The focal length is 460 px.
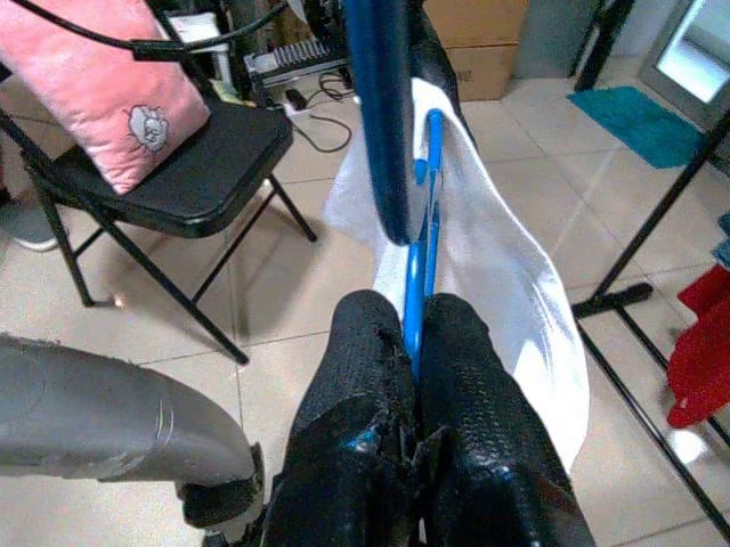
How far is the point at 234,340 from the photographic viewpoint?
41.09 inches

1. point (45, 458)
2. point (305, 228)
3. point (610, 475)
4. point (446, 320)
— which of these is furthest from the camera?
point (305, 228)

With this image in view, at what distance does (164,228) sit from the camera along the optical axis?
0.803m

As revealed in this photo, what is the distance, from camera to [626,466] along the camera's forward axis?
900 mm

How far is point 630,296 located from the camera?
1.129m

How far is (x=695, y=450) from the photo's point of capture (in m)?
0.936

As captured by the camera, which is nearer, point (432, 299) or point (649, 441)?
point (432, 299)

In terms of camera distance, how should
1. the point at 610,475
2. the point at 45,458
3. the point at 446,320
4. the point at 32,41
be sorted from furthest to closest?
the point at 610,475, the point at 32,41, the point at 45,458, the point at 446,320

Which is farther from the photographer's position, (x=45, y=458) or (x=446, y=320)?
(x=45, y=458)

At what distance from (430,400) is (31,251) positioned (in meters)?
1.479

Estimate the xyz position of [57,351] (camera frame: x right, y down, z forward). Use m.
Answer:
(-0.215, 0.056, 0.321)

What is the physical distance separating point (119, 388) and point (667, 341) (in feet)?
3.879

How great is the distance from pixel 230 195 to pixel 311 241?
1.461 feet

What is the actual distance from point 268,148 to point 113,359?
0.619 metres

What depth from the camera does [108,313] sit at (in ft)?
3.617

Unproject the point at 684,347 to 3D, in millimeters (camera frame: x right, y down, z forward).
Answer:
(616, 145, 874)

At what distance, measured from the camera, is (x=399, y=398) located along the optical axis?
0.215 ft

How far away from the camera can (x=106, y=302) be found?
112.3 cm

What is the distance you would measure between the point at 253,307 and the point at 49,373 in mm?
804

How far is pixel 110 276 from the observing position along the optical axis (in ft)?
3.882

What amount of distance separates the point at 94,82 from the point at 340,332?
81.1cm

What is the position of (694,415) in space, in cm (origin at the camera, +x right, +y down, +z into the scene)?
(60.3, 26.2, 83.2)

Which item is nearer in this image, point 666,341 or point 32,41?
point 32,41
